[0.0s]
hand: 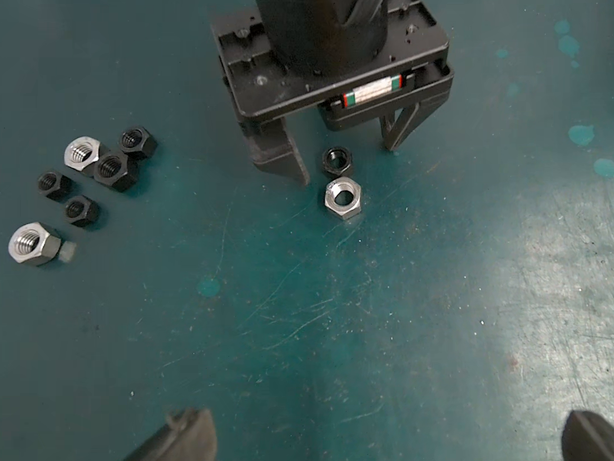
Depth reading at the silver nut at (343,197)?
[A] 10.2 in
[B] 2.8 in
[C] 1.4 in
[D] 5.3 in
[A]
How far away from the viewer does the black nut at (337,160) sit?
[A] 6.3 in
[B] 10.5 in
[B]
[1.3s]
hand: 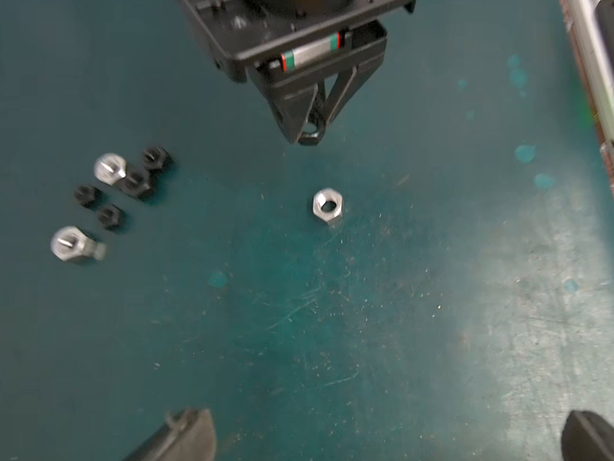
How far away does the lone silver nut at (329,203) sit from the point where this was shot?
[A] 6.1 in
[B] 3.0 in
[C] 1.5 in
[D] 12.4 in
[D]
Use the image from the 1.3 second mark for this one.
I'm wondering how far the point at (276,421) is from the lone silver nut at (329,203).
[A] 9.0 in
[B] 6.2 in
[B]
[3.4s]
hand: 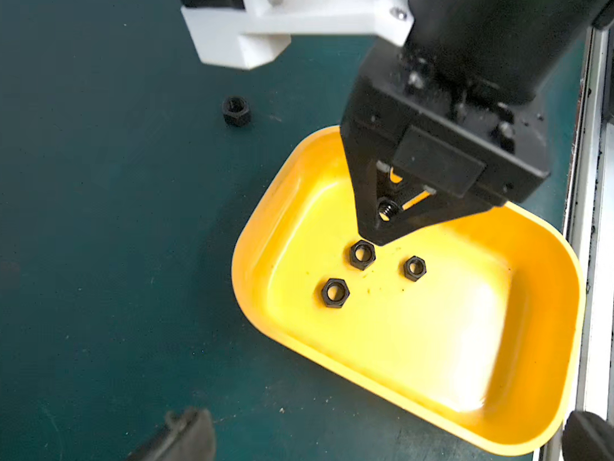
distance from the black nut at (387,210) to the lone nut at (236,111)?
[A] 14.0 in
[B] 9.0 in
[B]
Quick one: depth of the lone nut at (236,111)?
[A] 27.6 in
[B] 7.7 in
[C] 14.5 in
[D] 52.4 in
[C]
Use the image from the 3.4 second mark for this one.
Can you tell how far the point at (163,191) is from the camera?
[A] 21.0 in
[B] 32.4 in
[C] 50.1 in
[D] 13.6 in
[D]
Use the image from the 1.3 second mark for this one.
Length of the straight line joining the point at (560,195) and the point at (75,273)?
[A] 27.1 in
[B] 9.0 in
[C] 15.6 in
[C]
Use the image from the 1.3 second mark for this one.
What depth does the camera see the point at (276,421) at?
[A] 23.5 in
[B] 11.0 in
[B]
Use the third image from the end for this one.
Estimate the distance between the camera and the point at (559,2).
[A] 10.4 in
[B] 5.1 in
[A]
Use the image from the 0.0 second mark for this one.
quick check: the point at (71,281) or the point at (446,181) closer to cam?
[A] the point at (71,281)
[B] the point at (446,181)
[B]
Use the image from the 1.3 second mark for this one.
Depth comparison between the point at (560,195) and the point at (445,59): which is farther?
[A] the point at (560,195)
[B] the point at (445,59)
[B]
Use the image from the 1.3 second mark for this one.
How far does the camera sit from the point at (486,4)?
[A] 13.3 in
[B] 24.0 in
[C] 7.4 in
[A]
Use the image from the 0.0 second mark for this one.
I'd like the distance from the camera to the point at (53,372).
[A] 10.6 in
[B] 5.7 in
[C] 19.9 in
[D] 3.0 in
[A]
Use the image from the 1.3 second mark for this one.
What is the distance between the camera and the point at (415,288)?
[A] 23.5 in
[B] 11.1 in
[B]
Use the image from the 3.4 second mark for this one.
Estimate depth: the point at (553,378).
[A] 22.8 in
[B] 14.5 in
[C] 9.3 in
[C]
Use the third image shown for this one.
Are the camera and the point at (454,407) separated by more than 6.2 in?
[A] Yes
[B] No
[A]
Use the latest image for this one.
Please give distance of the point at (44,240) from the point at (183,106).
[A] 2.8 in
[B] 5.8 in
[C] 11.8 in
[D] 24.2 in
[B]
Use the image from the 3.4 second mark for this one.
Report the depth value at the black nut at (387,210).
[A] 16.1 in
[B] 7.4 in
[B]
